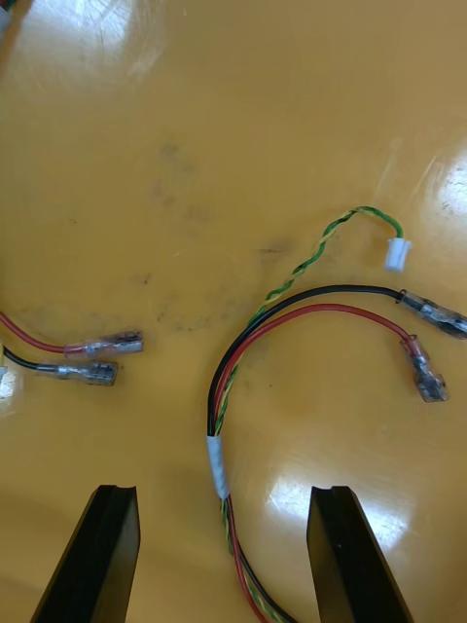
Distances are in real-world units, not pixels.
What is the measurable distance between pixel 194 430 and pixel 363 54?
0.115 meters

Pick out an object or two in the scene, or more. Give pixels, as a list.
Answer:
- cable (219,466)

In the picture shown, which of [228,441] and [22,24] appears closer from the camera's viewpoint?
[22,24]

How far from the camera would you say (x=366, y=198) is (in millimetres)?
103

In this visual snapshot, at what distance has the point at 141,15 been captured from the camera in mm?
92

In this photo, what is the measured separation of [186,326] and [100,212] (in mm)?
40

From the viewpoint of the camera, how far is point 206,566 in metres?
0.140

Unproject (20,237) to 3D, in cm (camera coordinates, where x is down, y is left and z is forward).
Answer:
(-2.1, 5.8, 10.8)

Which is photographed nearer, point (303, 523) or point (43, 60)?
point (43, 60)

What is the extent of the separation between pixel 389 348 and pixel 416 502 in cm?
5.9

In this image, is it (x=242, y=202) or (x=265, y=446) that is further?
(x=265, y=446)

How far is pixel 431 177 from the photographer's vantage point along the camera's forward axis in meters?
0.101

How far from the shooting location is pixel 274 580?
0.463 ft

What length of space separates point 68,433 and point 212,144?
3.93 inches

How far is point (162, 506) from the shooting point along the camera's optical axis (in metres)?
0.132

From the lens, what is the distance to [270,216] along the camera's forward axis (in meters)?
0.105

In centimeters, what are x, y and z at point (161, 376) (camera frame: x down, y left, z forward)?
(2.0, 2.0, 11.9)

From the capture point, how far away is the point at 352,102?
0.317 ft
